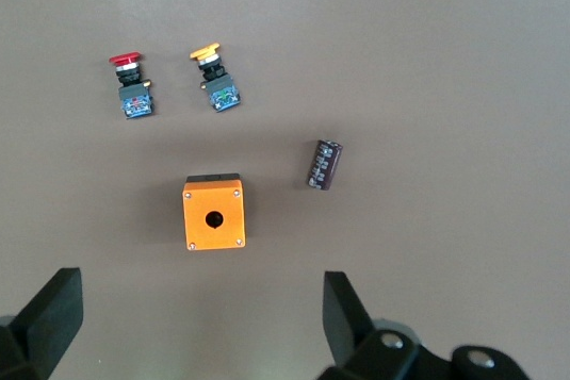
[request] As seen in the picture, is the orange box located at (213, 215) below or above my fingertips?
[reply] above
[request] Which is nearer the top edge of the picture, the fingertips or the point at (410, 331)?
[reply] the fingertips
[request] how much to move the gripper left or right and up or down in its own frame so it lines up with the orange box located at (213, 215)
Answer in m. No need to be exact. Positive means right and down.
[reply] (-0.01, 0.09)
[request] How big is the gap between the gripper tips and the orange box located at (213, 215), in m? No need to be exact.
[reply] 0.36
